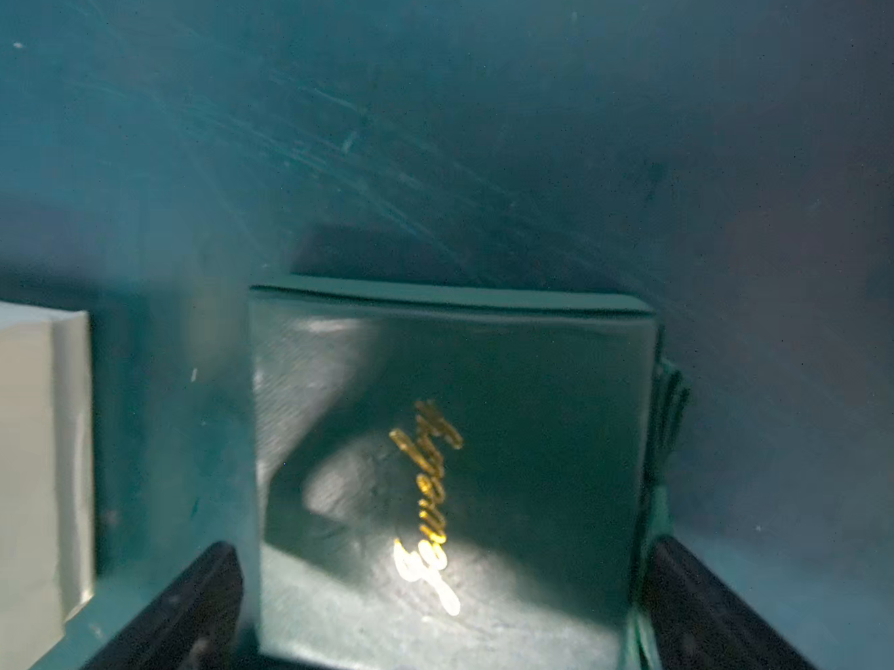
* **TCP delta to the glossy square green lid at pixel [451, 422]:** 0.00 m left; 0.03 m up; 0.01 m forward
